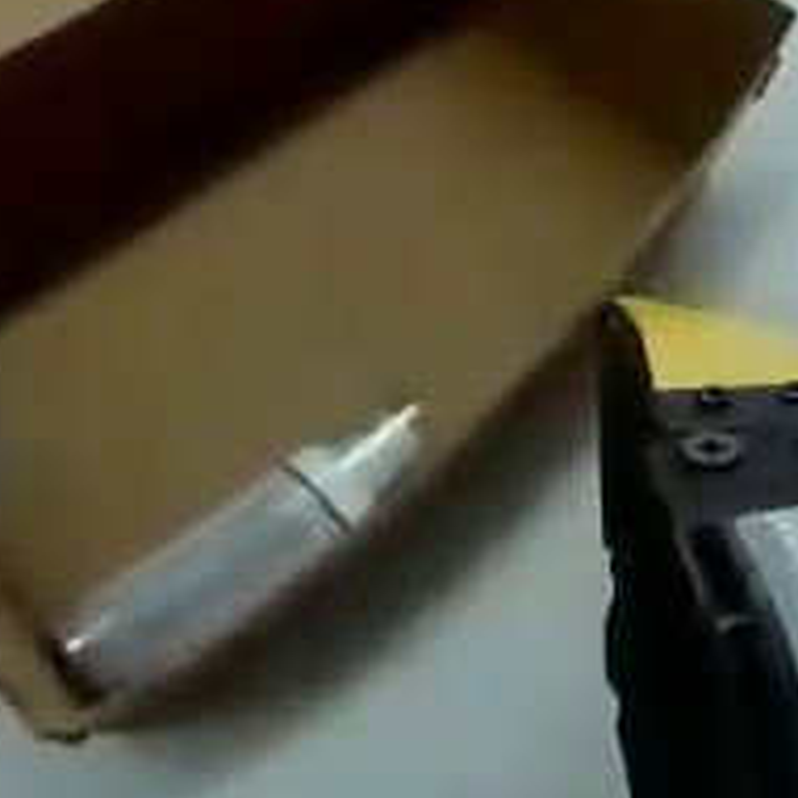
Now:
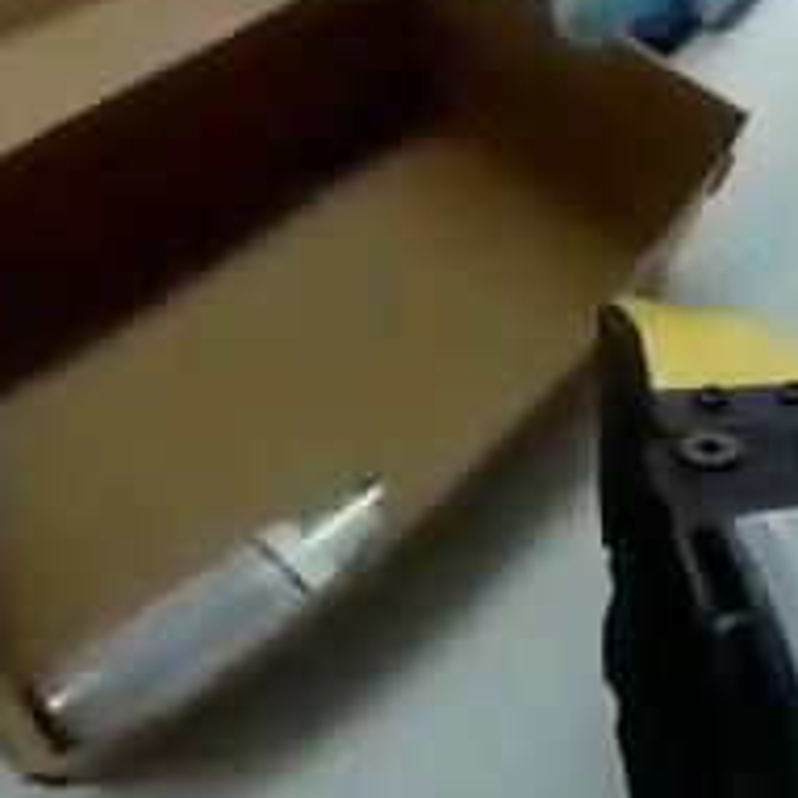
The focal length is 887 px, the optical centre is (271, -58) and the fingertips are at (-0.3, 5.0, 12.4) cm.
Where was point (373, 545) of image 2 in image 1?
[409, 473]
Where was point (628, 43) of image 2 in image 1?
out of view
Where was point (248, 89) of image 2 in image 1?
out of view
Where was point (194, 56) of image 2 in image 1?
out of view
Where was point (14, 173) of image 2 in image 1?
[26, 71]
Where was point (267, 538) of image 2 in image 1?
[297, 462]
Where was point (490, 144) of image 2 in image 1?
[527, 38]
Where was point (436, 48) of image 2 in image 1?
out of view
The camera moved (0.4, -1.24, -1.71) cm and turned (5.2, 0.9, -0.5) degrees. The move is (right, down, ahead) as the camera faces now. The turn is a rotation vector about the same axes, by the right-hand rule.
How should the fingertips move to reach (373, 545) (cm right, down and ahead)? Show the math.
Match in image 1: (409, 473)
Lens distortion: too large to triangulate
Depth ≈ 21.5 cm
Right of the camera ≈ 3.0 cm
Down from the camera ≈ 17.7 cm
From the fingertips = (right, down, depth) - fingertips = (3.0, 17.7, 21.5) - (-0.3, 5.0, 12.4) = (3.3, 12.7, 9.1) cm
Between the fingers? no
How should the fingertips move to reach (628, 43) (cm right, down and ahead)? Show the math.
Match in image 1: out of view, so can't triangulate
Depth ≈ 30.3 cm
Right of the camera ≈ 13.0 cm
Down from the camera ≈ 3.7 cm
From the fingertips = (right, down, depth) - fingertips = (13.0, 3.7, 30.3) - (-0.3, 5.0, 12.4) = (13.3, -1.3, 17.9) cm
Between the fingers? no
